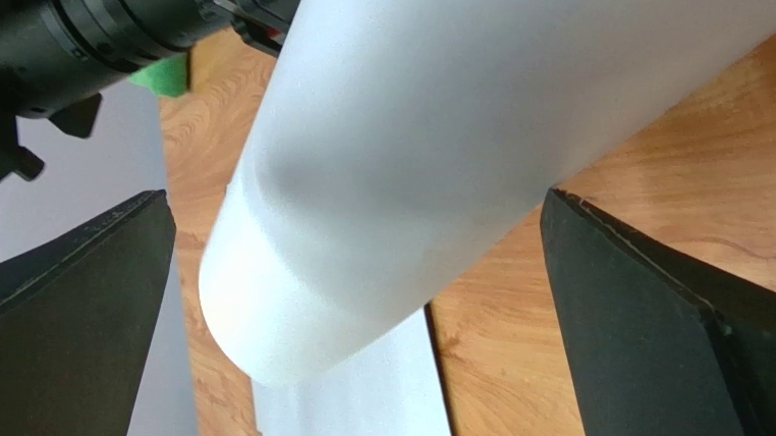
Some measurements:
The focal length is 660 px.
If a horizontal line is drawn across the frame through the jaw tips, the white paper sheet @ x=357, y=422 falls below it.
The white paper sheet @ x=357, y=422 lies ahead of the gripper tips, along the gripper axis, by 3.5 cm.
